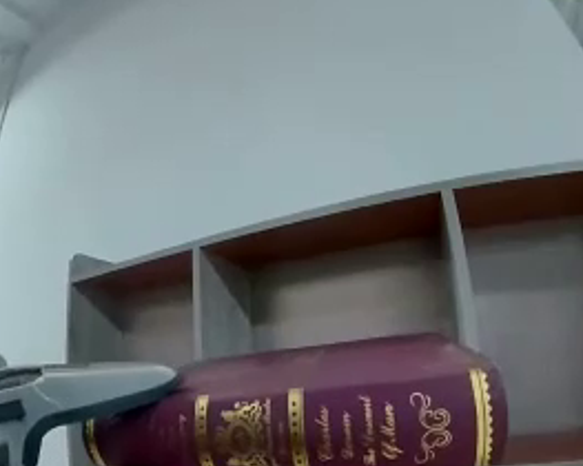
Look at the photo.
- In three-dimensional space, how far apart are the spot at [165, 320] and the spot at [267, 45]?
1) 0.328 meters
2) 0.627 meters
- 2)
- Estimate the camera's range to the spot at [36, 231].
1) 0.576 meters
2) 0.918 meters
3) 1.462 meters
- 2)
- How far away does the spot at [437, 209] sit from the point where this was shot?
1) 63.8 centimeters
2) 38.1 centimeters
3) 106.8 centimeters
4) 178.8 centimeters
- 2)
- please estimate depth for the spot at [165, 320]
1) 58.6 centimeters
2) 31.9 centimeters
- 1)
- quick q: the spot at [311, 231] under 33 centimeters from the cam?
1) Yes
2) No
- 2)
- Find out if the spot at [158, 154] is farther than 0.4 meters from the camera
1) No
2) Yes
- 2)
